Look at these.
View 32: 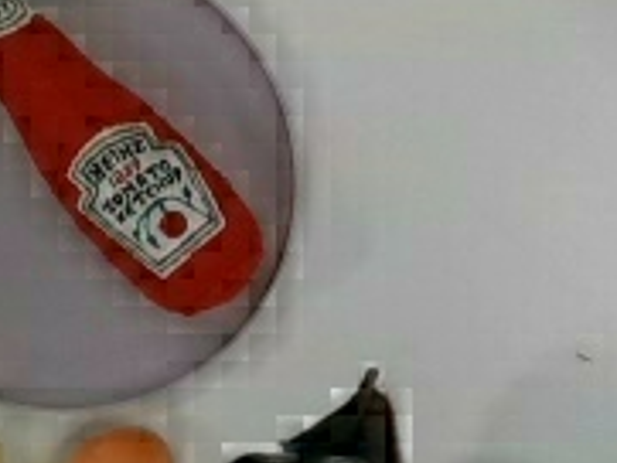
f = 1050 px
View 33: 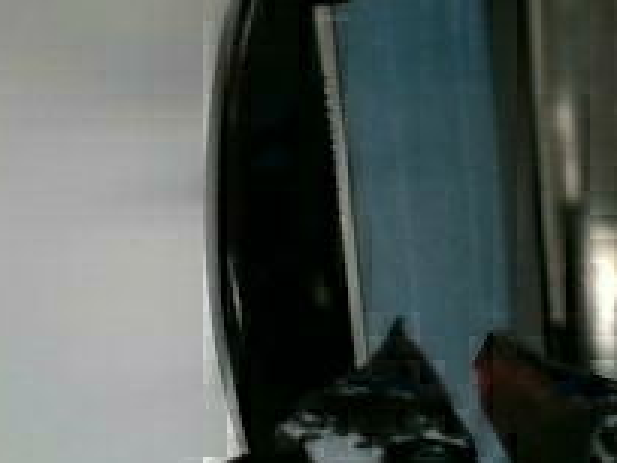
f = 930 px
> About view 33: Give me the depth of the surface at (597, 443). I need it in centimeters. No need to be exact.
Its depth is about 13 centimetres.
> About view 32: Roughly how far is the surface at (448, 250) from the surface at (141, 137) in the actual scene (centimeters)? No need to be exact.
approx 18 centimetres
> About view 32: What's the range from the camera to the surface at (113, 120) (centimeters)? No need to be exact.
52 centimetres from the camera.
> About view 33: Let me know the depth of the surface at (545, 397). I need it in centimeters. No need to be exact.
The depth is 15 centimetres.
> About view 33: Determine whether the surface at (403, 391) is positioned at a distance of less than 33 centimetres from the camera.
yes
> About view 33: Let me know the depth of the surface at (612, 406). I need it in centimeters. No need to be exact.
About 14 centimetres.
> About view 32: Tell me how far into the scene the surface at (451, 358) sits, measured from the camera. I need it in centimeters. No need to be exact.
Its depth is about 58 centimetres.
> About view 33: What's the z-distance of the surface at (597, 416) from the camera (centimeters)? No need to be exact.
Its depth is about 13 centimetres.
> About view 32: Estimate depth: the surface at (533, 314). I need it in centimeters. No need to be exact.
It's roughly 58 centimetres from the lens.
